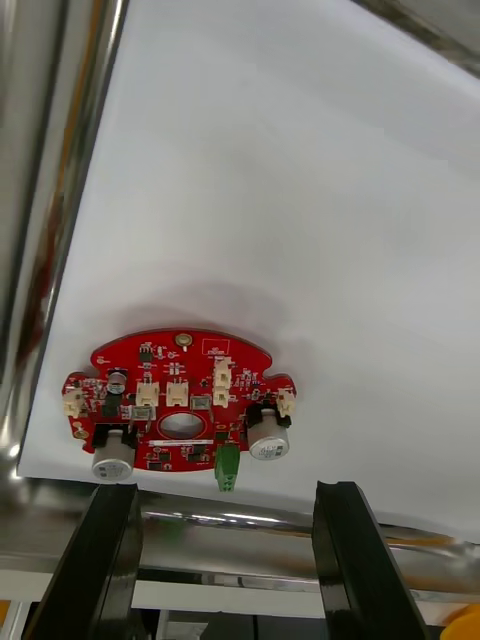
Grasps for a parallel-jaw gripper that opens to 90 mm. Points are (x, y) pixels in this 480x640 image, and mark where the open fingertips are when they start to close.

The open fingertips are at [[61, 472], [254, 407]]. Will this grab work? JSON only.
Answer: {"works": false, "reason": "finger_hits_object"}

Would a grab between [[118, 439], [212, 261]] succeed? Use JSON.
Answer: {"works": false, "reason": "finger_hits_object"}

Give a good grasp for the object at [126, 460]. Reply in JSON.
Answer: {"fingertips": [[187, 471], [246, 305]]}

